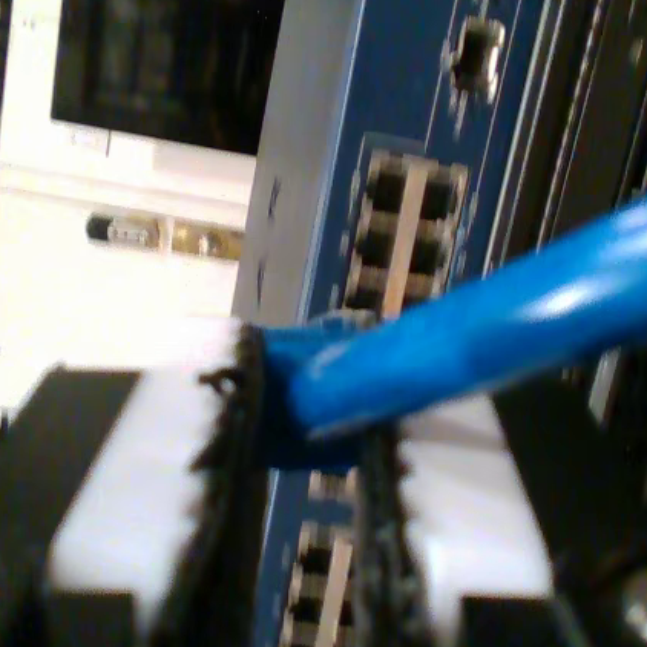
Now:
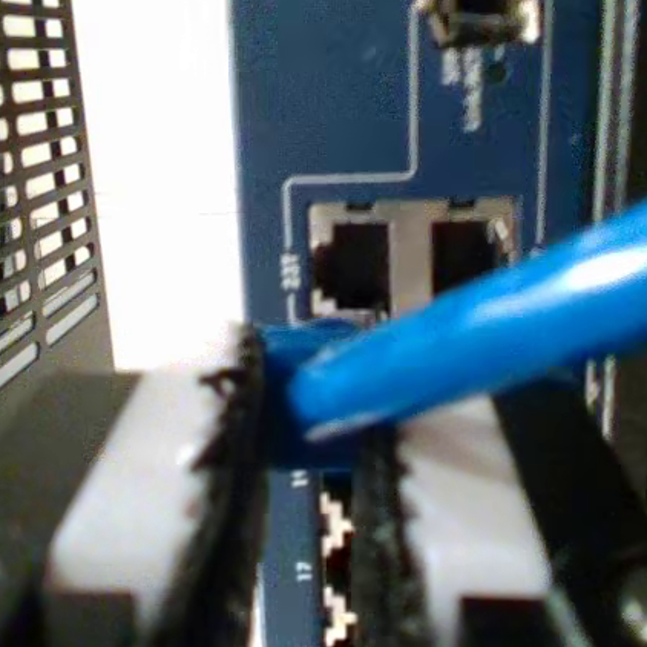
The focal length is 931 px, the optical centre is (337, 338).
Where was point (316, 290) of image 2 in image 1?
[364, 194]
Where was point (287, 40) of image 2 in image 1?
[381, 67]
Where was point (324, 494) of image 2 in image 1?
[342, 304]
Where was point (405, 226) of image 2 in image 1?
[415, 172]
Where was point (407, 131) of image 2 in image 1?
[426, 124]
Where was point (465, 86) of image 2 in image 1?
[458, 109]
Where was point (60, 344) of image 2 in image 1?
out of view
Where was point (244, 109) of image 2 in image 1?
[352, 95]
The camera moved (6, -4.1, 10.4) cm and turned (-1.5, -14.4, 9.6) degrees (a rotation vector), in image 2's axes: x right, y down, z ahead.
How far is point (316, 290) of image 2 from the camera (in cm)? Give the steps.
Match in image 1: (364, 194)
Lens distortion: small
Without the rotation = (364, 194) rotated by (1.5, 14.4, -9.6) degrees = (576, 140)
Disparity in x = 576 - 316 = 260 px
Pixels from centre = 576 - 337 = 239 px
Depth = (focal length * move right - pixels from centre * move ahead) / disparity = (931 * 6 - 239 * 10.4) / 260 = (5586 - 2485.6) / 260 = 3100.4 / 260 = 11.9 cm
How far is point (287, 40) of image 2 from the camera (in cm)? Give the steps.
Match in image 1: (381, 67)
Lens distortion: small
Without the rotation = (381, 67) rotated by (1.5, 14.4, -9.6) degrees = (572, 5)
Disparity in x = 572 - 287 = 285 px
Pixels from centre = 572 - 337 = 235 px
Depth = (focal length * move right - pixels from centre * move ahead) / disparity = (931 * 6 - 235 * 10.4) / 285 = (5586 - 2444) / 285 = 3142 / 285 = 11.0 cm
